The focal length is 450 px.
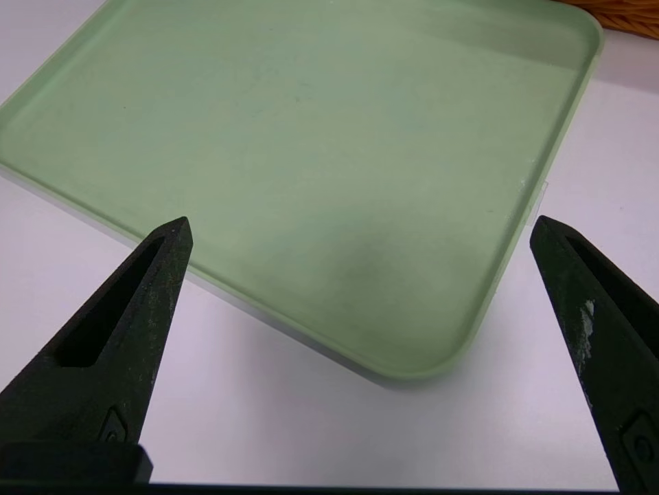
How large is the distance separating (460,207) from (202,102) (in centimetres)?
19.8

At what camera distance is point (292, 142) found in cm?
29.2

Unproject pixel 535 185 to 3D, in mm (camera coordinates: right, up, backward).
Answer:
(113, 34, -246)

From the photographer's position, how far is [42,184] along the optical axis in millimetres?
311

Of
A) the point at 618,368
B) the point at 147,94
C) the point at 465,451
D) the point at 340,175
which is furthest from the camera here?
the point at 147,94

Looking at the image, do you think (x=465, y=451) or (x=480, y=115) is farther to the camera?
(x=480, y=115)

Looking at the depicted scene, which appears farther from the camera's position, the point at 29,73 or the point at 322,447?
the point at 29,73

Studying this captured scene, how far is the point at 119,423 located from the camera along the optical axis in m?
0.077

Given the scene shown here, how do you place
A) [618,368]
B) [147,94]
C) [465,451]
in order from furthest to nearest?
[147,94] > [465,451] > [618,368]

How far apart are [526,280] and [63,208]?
0.296 m

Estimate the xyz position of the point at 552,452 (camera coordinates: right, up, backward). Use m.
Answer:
(0.096, -0.089, -0.193)

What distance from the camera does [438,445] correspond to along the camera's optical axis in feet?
0.660

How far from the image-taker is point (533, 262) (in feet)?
0.763

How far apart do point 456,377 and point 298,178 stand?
0.483ft

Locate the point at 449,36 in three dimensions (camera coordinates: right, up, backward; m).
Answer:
(0.083, 0.147, -0.312)

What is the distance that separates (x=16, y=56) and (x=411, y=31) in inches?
13.72

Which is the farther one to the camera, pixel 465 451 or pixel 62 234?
pixel 62 234

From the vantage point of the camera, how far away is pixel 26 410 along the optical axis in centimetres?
6.4

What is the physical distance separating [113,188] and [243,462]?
0.652 feet

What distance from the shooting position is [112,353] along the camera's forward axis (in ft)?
0.249

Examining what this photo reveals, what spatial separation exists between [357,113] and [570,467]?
22.5cm

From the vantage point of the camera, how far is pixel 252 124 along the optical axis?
30.5cm

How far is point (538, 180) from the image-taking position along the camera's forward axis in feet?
0.815
